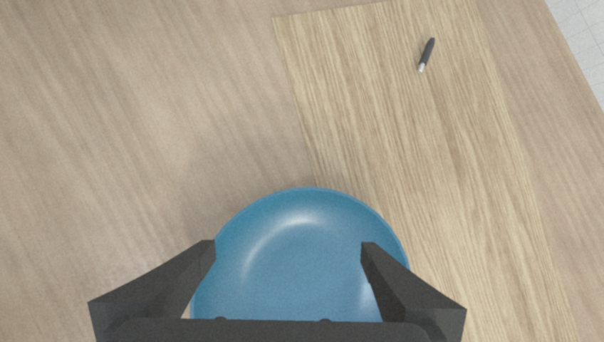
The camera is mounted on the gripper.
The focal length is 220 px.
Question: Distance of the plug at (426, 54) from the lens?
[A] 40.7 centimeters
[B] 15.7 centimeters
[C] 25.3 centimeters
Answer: C

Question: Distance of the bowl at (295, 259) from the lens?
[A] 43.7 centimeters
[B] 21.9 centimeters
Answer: B

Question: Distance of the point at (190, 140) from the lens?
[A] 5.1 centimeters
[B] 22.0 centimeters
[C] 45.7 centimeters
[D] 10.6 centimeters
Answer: B

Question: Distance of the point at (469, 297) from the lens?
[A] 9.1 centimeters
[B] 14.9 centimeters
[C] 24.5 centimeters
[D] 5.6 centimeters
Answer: C

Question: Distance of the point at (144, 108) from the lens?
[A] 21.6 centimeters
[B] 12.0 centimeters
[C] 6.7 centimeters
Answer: A

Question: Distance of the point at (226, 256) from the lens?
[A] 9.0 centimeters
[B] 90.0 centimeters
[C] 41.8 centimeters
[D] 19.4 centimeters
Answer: D

